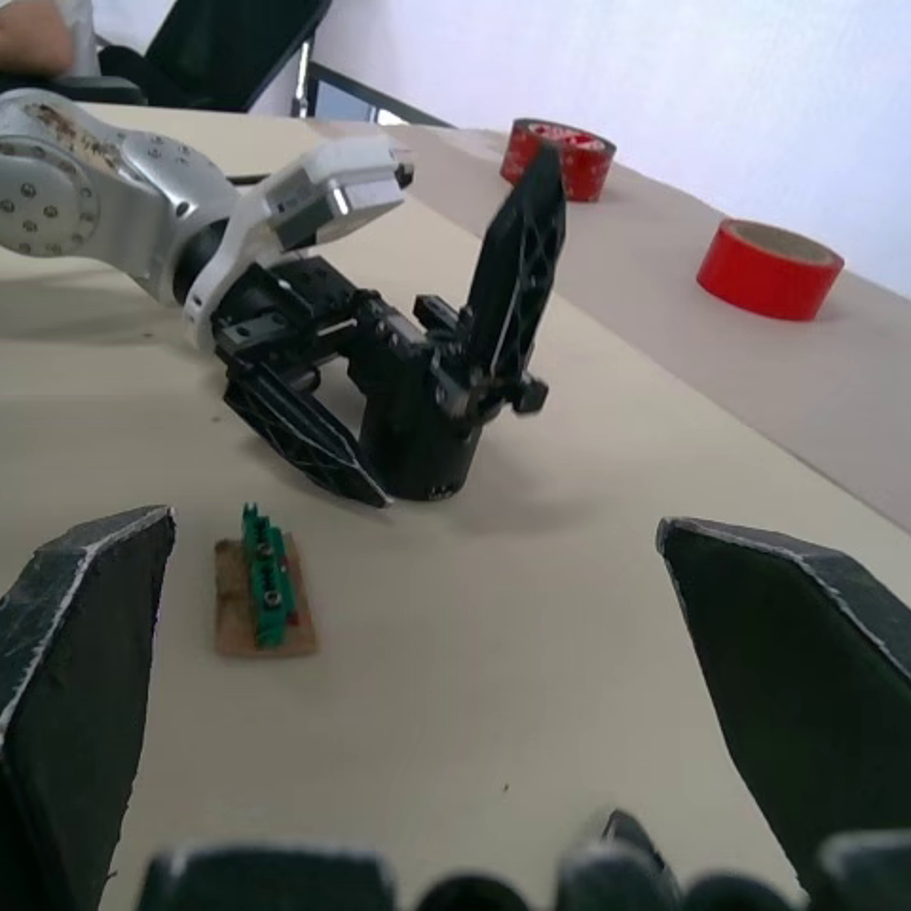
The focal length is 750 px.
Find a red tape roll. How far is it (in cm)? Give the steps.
Position in the image: (765, 270)
Edge pixels: (711, 246), (826, 295)
Size in pixels = sqrt((826 - 711)^2 + (295 - 246)^2) = 125 px
Physical size ≈ 9.2 cm
Distance = focal length * physical size / size in pixels = 750 * 9.2 / 125 = 55.2 cm
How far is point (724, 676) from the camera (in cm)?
9.0
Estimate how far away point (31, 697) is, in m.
0.060
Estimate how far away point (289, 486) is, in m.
0.284
